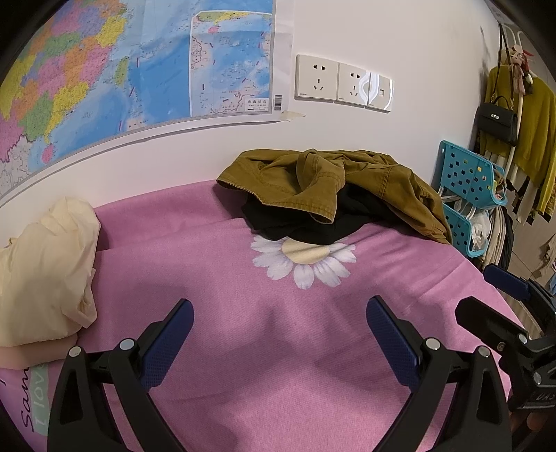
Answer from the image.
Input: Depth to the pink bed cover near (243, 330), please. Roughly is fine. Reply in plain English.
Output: Looking through the camera, the pink bed cover near (243, 330) is about 191 mm away.
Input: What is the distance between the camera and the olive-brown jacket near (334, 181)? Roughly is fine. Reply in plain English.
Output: In this image, the depth of the olive-brown jacket near (334, 181) is roughly 242 mm.
